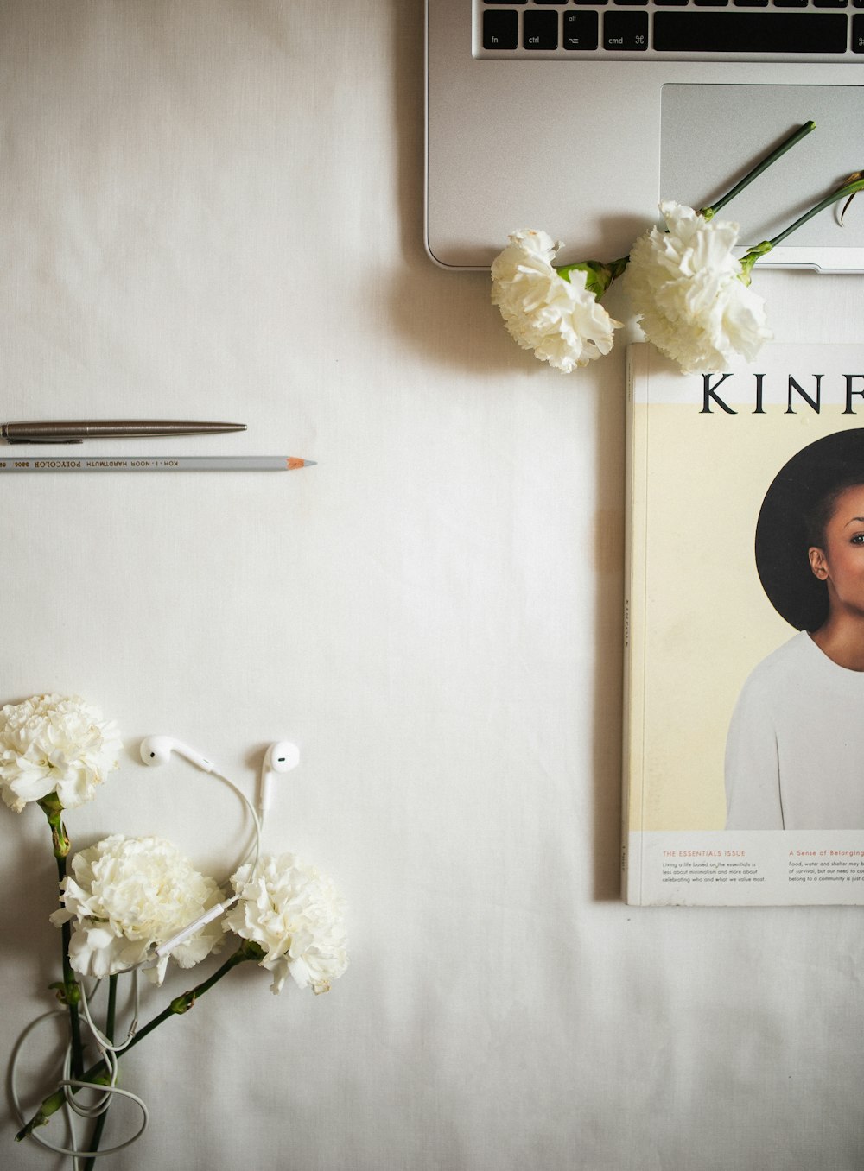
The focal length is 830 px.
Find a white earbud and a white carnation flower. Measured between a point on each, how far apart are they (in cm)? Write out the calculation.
White earbud: pixel (167, 747), depth ≈ 39.7 cm
White carnation flower: pixel (135, 907), depth ≈ 36.2 cm
Gap across the image ≈ 6.3 cm
Depth gap = 39.7 - 36.2 = 3.5 cm
Distance = sqrt(gap across the image^2 + depth gap^2) = sqrt(6.3^2 + 3.5^2) = 7.2 cm
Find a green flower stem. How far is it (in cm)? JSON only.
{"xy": [65, 936], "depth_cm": 39.7}
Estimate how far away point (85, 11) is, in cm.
38.7
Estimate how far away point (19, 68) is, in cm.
38.8
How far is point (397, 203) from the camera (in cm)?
39.1
